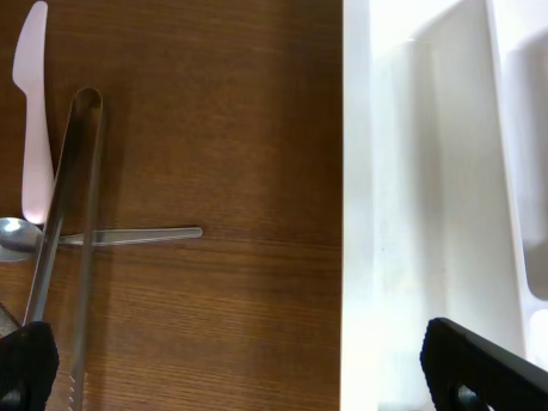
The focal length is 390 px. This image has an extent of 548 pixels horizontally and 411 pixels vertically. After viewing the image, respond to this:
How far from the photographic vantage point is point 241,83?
0.277 m

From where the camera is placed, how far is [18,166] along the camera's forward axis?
246mm

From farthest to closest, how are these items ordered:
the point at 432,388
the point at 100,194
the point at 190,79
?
the point at 190,79
the point at 100,194
the point at 432,388

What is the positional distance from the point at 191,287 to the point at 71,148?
125 mm

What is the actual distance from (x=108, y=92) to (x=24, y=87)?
0.196ft

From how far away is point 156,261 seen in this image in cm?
23.9

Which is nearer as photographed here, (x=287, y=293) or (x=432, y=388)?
(x=432, y=388)

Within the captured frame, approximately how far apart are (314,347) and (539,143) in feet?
0.688

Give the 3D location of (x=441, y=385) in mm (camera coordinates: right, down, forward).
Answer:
(38, 41, 91)

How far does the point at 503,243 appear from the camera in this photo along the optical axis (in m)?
0.219

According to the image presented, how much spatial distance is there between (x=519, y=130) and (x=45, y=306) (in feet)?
1.102

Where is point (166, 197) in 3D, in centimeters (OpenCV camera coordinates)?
(-7.1, -0.5, 25.0)

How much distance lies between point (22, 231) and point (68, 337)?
0.232 feet

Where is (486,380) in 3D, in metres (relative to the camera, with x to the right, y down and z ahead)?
(0.040, 0.033, 0.075)

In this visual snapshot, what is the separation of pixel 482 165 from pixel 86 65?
273 millimetres

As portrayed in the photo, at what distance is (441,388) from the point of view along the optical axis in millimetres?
91

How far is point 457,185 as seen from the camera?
0.255 metres

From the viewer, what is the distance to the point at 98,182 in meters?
0.248

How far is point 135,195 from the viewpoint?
0.248 m

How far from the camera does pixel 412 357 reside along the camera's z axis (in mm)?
238

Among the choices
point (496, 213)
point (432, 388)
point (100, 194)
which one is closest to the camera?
point (432, 388)

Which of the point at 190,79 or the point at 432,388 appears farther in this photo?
the point at 190,79

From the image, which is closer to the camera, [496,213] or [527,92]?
[496,213]
